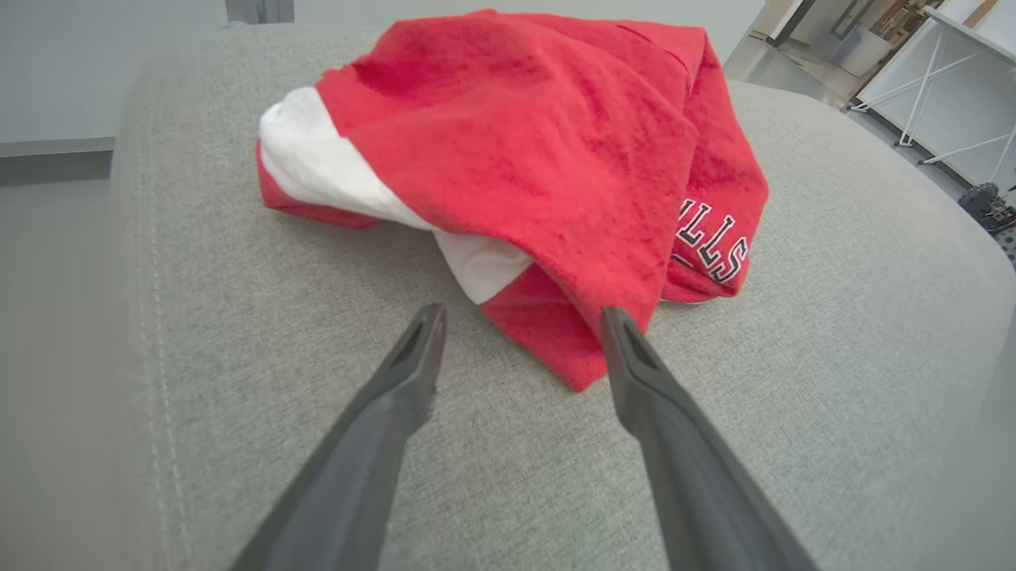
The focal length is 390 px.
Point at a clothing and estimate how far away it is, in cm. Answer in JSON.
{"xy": [527, 133], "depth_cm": 12.5}
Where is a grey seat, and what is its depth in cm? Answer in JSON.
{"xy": [830, 365], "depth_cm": 21.8}
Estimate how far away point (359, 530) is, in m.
0.059
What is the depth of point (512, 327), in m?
0.154
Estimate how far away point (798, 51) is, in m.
3.296
